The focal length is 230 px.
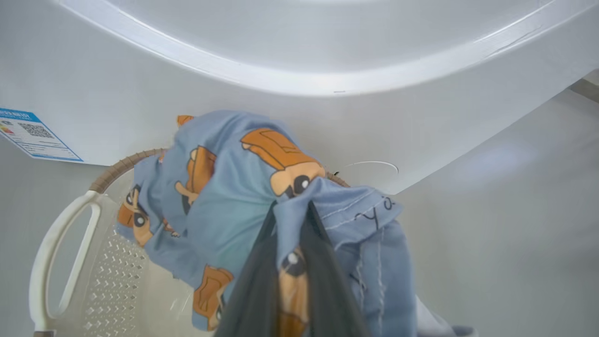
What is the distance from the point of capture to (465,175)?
0.566m

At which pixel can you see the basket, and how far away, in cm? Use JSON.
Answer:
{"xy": [59, 234], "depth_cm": 16.8}

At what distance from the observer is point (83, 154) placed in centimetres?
28.3

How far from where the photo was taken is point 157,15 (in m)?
0.157

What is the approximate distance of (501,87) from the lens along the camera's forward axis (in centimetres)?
20.8

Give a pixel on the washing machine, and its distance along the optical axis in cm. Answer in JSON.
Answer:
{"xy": [299, 117], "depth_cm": 23.9}

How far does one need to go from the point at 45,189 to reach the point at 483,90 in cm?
54.9

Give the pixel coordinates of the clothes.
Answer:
(224, 205)

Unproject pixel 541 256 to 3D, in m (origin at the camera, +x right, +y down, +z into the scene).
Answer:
(0.564, 0.205, 0.514)

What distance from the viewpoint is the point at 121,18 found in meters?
0.152

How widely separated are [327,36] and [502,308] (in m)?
0.572

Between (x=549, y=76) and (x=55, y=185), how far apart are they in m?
0.595

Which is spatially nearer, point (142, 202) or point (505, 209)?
point (142, 202)

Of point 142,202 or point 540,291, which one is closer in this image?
point 142,202

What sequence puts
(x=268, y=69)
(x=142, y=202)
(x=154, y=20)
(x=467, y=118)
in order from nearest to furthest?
(x=142, y=202) < (x=154, y=20) < (x=268, y=69) < (x=467, y=118)

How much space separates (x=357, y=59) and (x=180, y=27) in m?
0.143

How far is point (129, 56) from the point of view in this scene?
169mm

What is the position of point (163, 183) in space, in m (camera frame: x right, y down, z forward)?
(-0.063, 0.007, 0.107)

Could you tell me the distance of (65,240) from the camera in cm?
18.7

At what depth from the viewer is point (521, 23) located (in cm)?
16.1

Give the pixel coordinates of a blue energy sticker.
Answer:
(34, 136)
